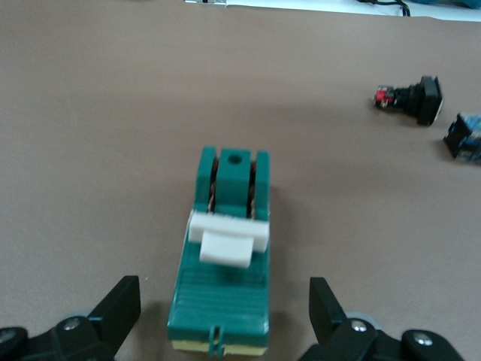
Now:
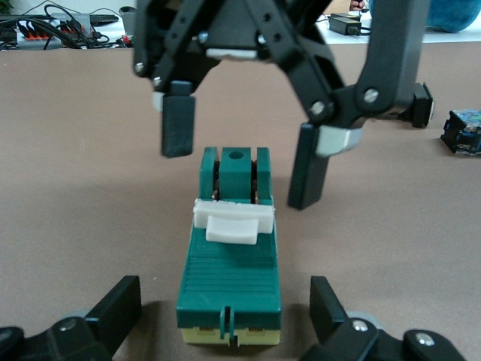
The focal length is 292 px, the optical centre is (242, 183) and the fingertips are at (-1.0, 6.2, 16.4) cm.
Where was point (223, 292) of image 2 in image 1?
[213, 311]
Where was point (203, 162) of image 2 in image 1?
[200, 164]
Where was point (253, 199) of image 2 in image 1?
[249, 211]
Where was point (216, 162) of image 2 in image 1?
[215, 161]
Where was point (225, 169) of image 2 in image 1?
[222, 175]
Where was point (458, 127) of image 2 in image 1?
[463, 133]
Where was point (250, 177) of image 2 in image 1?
[248, 182]
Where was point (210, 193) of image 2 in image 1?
[206, 198]
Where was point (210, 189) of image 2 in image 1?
[207, 194]
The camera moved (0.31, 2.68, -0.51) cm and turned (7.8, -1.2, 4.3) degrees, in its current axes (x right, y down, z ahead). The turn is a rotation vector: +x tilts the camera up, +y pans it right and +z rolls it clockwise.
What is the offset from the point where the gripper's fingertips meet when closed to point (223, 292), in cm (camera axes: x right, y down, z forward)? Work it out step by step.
Match in image 1: (213, 311)
Lens distortion: small
With the camera's turn undone = (213, 311) rotated by (-7.8, 1.2, -4.3) degrees = (229, 363)
Shift in y = 363 − 292 = 71 px
Pixels from centre = 363 − 183 = 180 px
Depth = (focal length × move down − pixels from centre × move ahead) / shift = (292 × 2.68 − 180 × (-0.51)) / 71 = (782.56 − (-91.8)) / 71 = 874.36 / 71 = 12.3 cm
Right of the camera = (x − centre x) × depth / focal length = (223 − 242) × 12.3 / 292 = -0.8 cm
Down from the camera = (y − centre y) × depth / focal length = (292 − 183) × 12.3 / 292 = 4.6 cm
From the fingertips = (right, down, depth) − fingertips = (-0.8, 4.6, 12.3) − (-1.0, 6.2, 16.4) = (0.2, -1.6, -4.1) cm
If I closed now, would that point be between the fingertips? no
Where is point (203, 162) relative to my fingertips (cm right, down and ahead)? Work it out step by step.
Match in image 1: (200, 164)
Lens distortion: small
With the camera's turn undone = (200, 164) rotated by (-7.8, 1.2, -4.3) degrees = (206, 207)
Shift in y = 207 − 162 = 45 px
Pixels from centre = 207 − 183 = 24 px
Depth = (focal length × move down − pixels from centre × move ahead) / shift = (292 × 2.68 − 24 × (-0.51)) / 45 = (782.56 − (-12.24)) / 45 = 794.8 / 45 = 17.7 cm
Right of the camera = (x − centre x) × depth / focal length = (203 − 242) × 17.7 / 292 = -2.4 cm
Down from the camera = (y − centre y) × depth / focal length = (162 − 183) × 17.7 / 292 = -1.3 cm
From the fingertips = (right, down, depth) − fingertips = (-2.4, -1.3, 17.7) − (-1.0, 6.2, 16.4) = (-1.4, -7.5, 1.3) cm
If I closed now, would that point be between the fingertips? no
